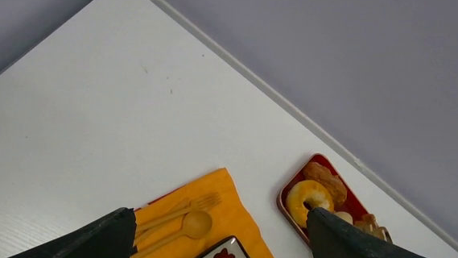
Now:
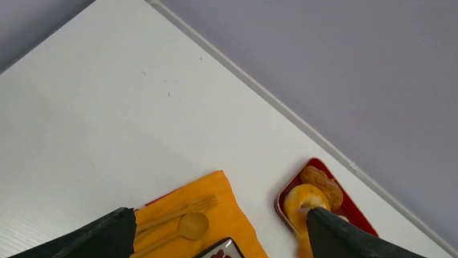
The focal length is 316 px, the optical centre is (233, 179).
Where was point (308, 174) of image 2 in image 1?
[311, 170]
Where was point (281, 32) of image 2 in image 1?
[284, 27]
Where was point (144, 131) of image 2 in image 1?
[146, 130]
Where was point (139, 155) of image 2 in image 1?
[142, 153]
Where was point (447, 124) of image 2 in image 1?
[454, 119]
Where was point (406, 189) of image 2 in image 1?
[411, 186]
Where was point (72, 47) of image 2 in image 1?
[73, 46]
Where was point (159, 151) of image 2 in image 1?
[162, 150]
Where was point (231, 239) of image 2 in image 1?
[235, 238]
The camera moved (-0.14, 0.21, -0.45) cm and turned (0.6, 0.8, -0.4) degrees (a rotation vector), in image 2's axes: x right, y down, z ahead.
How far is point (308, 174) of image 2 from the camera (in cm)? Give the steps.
Same point in image 1: (311, 170)
Lens distortion: small
With the camera's turn undone = (311, 170) rotated by (-0.6, -0.8, 0.4) degrees = (306, 174)
Parallax in x = 306 - 308 = -2 px, too small to triangulate
Estimated depth ≈ 59.7 cm
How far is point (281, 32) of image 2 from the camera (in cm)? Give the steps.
Same point in image 1: (284, 27)
Lens distortion: small
With the camera's turn undone = (284, 27) rotated by (-0.6, -0.8, 0.4) degrees = (280, 32)
Parallax in x = 280 - 281 = -1 px, too small to triangulate
Estimated depth ≈ 55.8 cm
